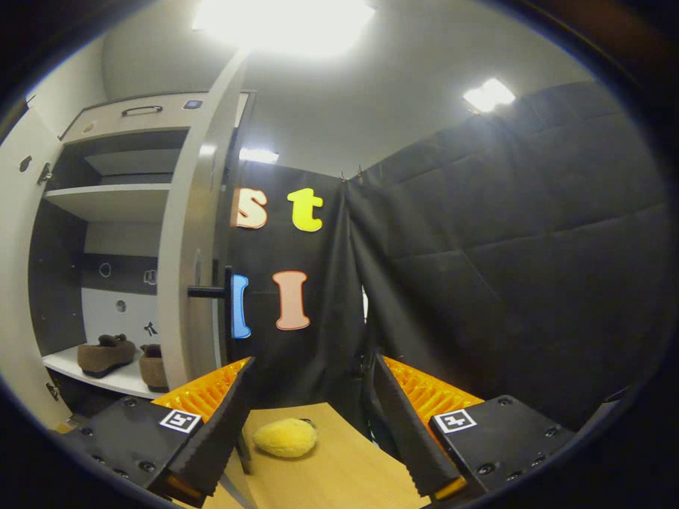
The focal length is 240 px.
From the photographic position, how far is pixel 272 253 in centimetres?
109.6

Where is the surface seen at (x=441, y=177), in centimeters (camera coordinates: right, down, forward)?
(40.5, -34.0, 82.5)

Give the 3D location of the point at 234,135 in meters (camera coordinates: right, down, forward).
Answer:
(-0.205, -0.277, 0.393)

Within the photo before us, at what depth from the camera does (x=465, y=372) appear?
0.62 meters

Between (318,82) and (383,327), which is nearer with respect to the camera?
(383,327)

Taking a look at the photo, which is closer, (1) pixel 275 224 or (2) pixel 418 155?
(2) pixel 418 155

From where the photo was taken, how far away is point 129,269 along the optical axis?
0.48m

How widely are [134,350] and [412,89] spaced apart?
8.130 feet

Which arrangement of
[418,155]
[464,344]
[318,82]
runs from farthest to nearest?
1. [318,82]
2. [418,155]
3. [464,344]

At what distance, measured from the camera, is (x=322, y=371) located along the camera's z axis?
107.9cm

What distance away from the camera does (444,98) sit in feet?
4.93

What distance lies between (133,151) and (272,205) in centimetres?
78.6

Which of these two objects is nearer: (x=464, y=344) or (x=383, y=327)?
(x=464, y=344)

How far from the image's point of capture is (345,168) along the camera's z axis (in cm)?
141.1

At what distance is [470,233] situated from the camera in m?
0.71

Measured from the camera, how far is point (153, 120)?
0.33 meters

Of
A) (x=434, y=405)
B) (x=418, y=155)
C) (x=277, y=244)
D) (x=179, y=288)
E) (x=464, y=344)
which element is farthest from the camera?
(x=277, y=244)

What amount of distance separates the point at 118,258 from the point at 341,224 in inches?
42.33

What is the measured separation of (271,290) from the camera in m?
1.06

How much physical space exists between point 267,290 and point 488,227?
0.95m

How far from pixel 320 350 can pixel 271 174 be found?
3.556ft

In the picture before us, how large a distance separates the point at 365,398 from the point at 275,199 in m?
1.23

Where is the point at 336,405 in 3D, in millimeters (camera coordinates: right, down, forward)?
(7, 879, 990)
